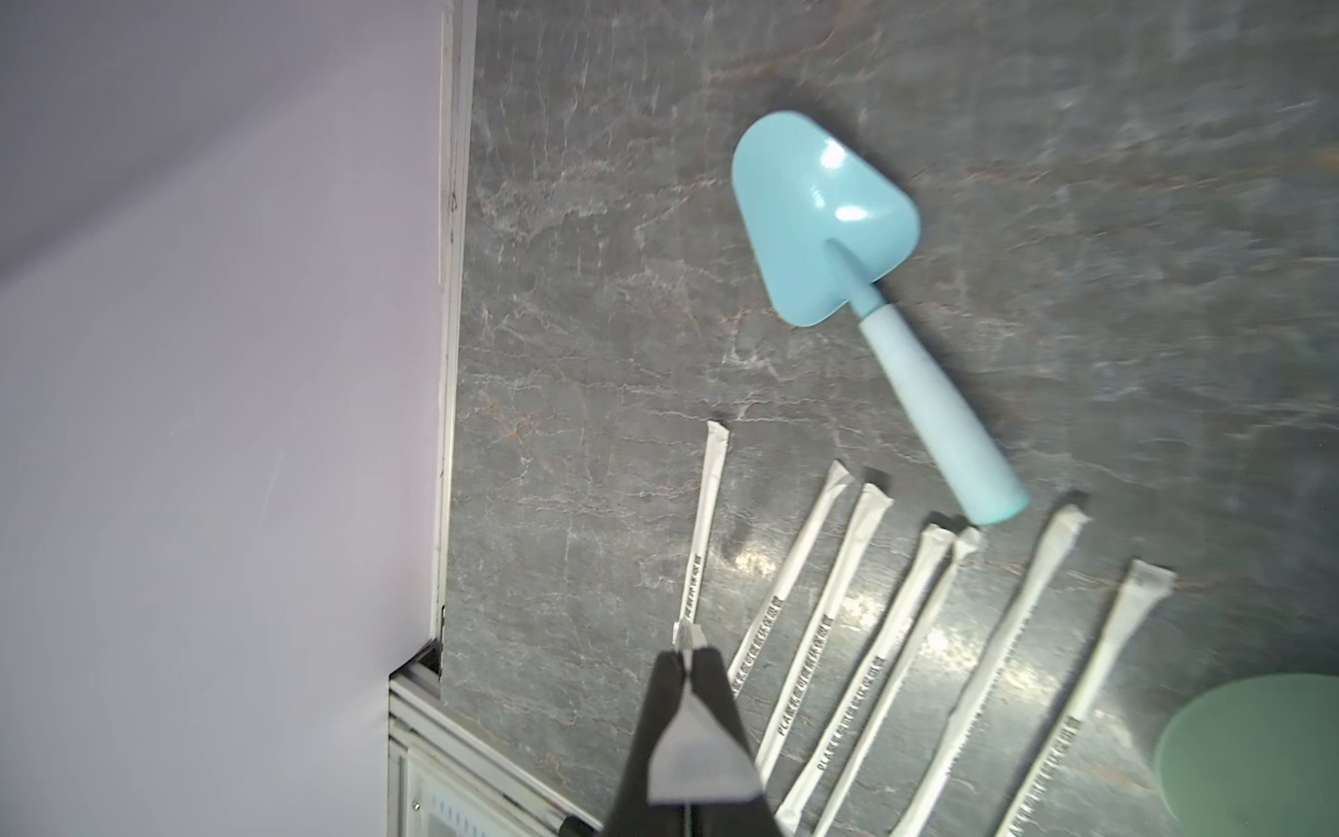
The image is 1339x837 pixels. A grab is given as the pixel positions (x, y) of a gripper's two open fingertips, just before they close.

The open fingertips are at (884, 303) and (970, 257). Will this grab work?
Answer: No

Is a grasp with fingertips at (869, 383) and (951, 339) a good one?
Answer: Yes

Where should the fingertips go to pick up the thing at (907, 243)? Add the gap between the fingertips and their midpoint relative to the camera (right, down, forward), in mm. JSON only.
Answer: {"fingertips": [[824, 359], [951, 290]], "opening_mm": 63, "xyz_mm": [103, -40, 232]}

